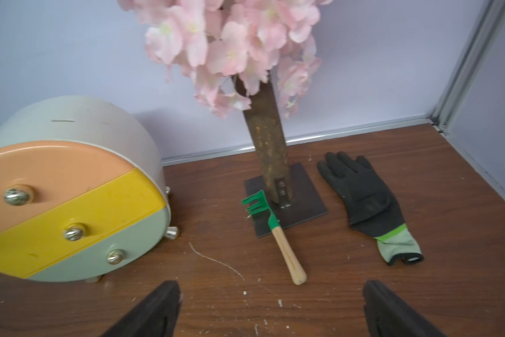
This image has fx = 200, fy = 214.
Is the yellow drawer near <130, 199> located at the right of the gripper, in this picture? Return a boolean.
false
If you want to line up with the round knob near <116, 255>, is it a left or a right move?
left
how far till the fingertips are even with the black base plate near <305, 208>
I need it in centimeters.
around 27.1 cm
What's the horizontal offset of the black base plate from the tool tip in this view (centimeters)?
right 8.7 cm
How far forward must the end effector still travel before its fingertips come level with the yellow drawer near <130, 199> (centimeters)?
around 18.9 cm
I want to know how far the round knob near <116, 255> is from the camera. I need it in centimeters.
around 33.5 cm
